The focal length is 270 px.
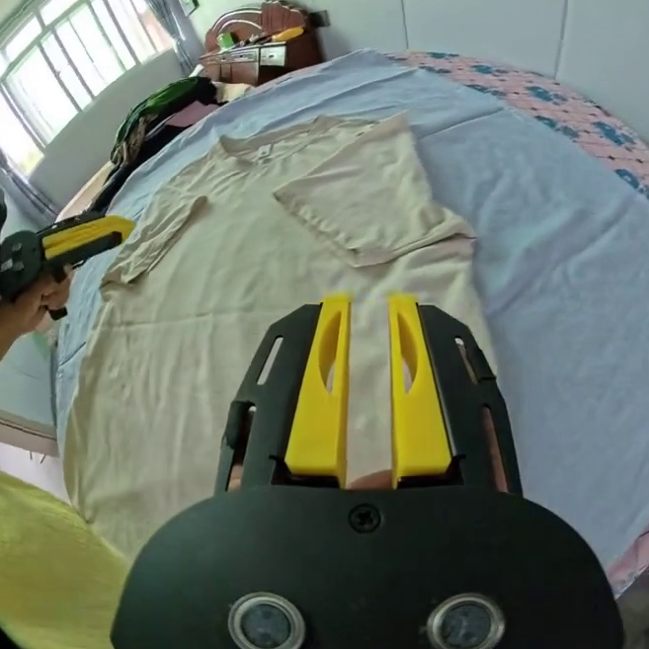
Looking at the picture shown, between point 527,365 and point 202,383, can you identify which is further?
point 202,383

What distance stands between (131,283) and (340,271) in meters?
0.452

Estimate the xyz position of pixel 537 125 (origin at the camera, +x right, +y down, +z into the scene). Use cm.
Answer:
(43.9, -42.7, 37.2)

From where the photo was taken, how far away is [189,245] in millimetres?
486

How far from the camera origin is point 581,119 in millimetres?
357

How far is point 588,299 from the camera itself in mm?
240

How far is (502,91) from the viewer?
1.511ft

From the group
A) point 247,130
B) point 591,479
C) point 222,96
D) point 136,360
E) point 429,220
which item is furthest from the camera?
point 222,96

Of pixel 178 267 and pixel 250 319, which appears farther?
pixel 178 267

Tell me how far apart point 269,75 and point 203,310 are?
1804 mm

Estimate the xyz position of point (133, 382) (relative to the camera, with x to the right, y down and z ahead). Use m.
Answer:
(-0.321, 0.098, 0.401)

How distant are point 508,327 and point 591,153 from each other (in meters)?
0.483

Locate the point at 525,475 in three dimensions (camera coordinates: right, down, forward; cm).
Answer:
(19.6, 15.9, 20.6)

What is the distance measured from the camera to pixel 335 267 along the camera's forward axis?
0.364 m

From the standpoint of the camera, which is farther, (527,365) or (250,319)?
(250,319)

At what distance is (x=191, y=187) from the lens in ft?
1.907

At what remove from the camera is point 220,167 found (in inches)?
22.59

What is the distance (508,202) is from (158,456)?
0.636 m

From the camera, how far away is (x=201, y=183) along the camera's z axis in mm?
574

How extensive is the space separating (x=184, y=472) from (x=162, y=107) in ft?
6.980

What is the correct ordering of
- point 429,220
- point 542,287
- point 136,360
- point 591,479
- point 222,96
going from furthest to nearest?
point 222,96, point 136,360, point 429,220, point 542,287, point 591,479

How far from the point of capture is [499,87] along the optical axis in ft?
1.549

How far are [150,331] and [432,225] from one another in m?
0.475
